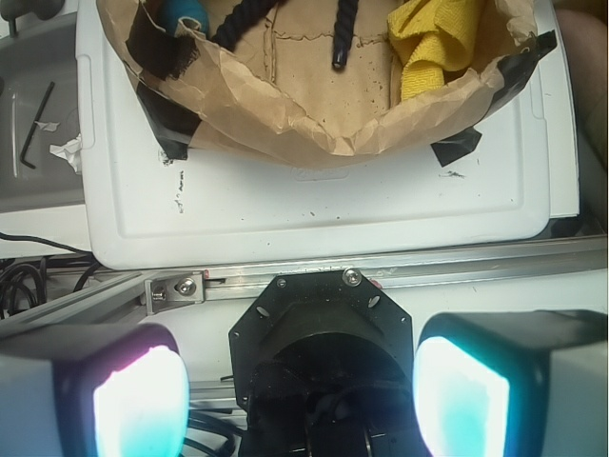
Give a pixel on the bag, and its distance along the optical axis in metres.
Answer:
(285, 113), 0.159 metres

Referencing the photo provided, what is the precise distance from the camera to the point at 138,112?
280 mm

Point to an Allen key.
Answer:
(36, 123)

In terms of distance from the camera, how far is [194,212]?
0.934 feet

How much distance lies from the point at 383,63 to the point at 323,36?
0.193 feet

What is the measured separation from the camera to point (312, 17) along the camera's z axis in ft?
0.883

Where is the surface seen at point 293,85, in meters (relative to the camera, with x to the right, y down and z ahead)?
(0.004, -0.130, 0.273)

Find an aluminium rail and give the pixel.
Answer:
[458,271]

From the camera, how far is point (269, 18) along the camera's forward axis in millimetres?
265

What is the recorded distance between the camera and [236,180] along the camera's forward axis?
28.2 cm

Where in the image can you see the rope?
[341, 38]

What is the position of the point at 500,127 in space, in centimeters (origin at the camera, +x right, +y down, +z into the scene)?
(19.3, -9.7, 27.5)

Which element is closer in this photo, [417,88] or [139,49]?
[139,49]

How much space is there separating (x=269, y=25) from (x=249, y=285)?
23.0 cm

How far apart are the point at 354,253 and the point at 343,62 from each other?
167 millimetres

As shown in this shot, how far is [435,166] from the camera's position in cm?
27.6

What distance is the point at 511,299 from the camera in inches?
11.03

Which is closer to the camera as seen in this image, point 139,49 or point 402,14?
point 139,49

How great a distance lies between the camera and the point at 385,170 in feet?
0.911

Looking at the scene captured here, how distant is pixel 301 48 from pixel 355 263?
196 millimetres

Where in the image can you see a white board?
(315, 205)
